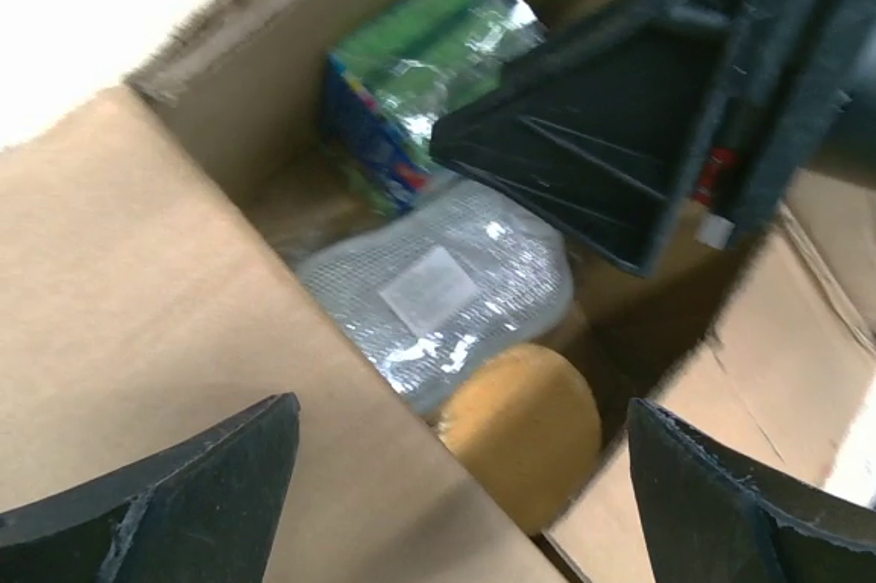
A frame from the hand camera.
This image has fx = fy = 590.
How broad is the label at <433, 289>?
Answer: About 38 mm
